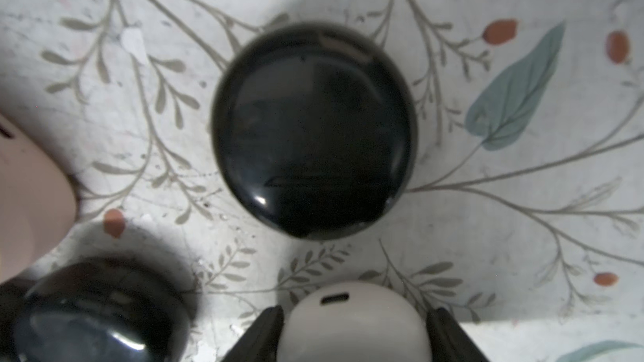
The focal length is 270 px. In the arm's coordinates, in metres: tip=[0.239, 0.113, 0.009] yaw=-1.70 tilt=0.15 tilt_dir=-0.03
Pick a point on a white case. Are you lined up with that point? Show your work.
White case: pixel (350, 353)
Where the gripper would land: (359, 321)
Gap right in the image ≈ -0.003 m
Gap up in the image ≈ 0.007 m, ignoring height (the point only appears below the landing spot because of the viewpoint)
Image right, in the arm's axes = (cos(yaw), sin(yaw)) = (cos(-1.70), sin(-1.70)) = (-0.129, -0.992)
Image up, in the arm's axes = (-sin(yaw), cos(yaw)) = (0.992, -0.129)
Move = gap right × image right + gap up × image up = -0.003 × (-0.129, -0.992) + 0.007 × (0.992, -0.129) = (0.007, 0.002) m
Target = tip + move = (0.239, 0.113) + (0.007, 0.002) = (0.246, 0.115) m
Distance to move = √(0.007² + 0.002²) = 0.007 m
Lined up (within 0.02 m)? 0.007 < 0.02, so yes
